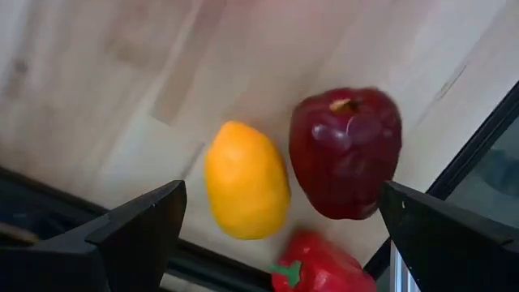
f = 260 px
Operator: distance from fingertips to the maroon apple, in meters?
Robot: It measures 0.049 m.
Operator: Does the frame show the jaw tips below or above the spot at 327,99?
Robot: In the frame, the jaw tips are below the spot at 327,99.
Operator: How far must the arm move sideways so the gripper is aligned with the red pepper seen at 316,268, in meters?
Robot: 0.028 m to the right.
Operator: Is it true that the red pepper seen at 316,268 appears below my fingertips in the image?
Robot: Yes.
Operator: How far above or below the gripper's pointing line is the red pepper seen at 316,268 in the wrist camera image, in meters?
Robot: About 0.085 m down.
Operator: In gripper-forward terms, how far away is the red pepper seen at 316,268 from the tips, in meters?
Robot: 0.046 m ahead.
